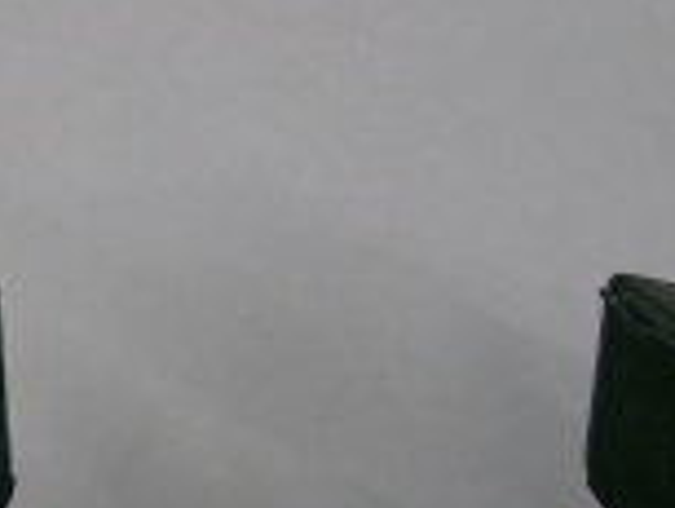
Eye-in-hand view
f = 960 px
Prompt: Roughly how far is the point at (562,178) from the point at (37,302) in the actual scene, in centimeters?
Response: approx 9.2 cm

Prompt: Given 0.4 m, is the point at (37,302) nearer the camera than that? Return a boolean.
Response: True

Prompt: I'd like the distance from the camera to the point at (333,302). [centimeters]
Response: Its depth is about 15.5 cm.

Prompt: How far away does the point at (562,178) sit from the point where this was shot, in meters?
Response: 0.172 m or so.

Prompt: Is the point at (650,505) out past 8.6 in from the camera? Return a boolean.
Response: False

